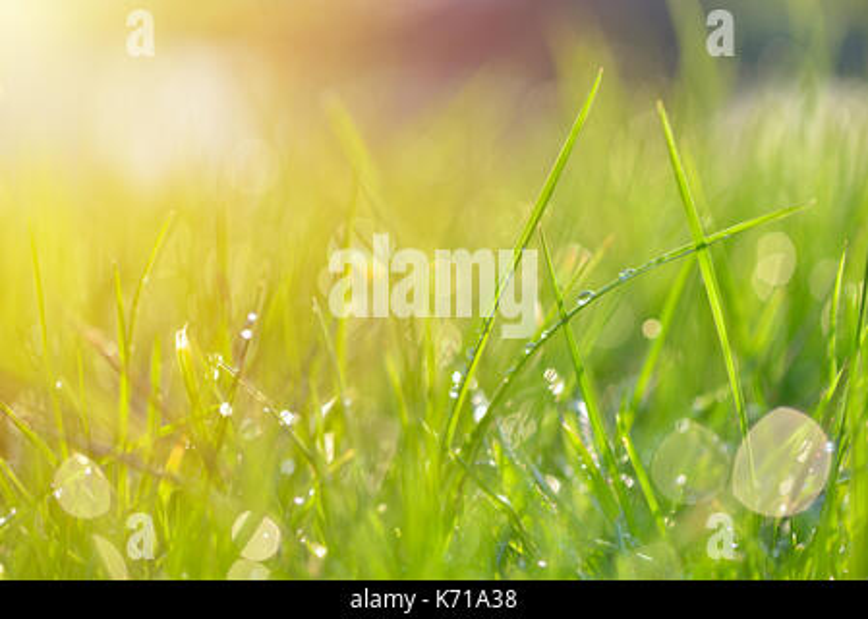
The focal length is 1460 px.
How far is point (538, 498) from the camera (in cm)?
23.7
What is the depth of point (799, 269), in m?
0.32
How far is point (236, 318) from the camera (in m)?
0.28
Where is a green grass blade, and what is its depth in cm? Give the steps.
Pixel: (517, 256)
Edge pixels: (443, 445), (602, 70)
Size in the image = √((602 - 443)² + (445 - 70)²) = 407 px
Actual size ≈ 6.5 cm
Depth = focal length × actual size / size in the image = 1460 × 6.5 / 407 = 23.3 cm
